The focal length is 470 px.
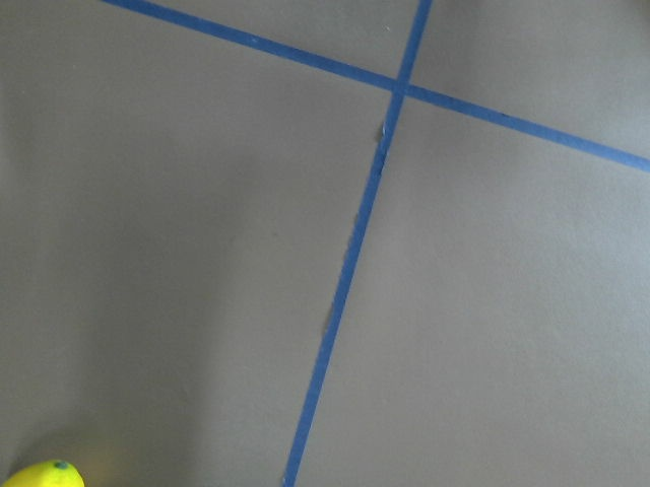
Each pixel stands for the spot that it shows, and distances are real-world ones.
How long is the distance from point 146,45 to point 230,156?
0.103 meters

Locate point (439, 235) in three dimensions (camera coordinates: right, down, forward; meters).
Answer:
(0.091, -0.005, 0.376)

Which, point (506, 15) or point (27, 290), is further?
point (506, 15)

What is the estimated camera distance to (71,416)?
34.8cm

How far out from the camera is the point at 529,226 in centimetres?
38.4

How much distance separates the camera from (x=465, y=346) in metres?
0.380

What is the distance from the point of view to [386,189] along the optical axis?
0.371 meters

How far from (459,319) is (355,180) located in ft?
0.458

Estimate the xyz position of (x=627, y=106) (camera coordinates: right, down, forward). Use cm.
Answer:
(25.3, -11.4, 39.3)

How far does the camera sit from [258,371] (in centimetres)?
36.2

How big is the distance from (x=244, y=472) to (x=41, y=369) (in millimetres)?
170

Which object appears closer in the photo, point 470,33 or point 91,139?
point 91,139

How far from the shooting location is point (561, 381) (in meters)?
0.390

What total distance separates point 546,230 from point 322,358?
211 millimetres

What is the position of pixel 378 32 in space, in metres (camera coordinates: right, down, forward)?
(0.041, -0.165, 0.370)

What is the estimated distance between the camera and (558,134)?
1.268ft

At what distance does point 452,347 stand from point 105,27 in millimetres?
363

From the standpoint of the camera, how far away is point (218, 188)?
1.175 ft

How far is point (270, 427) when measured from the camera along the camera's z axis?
0.364m

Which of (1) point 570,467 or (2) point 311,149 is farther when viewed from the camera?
(1) point 570,467

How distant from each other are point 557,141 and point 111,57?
14.03 inches
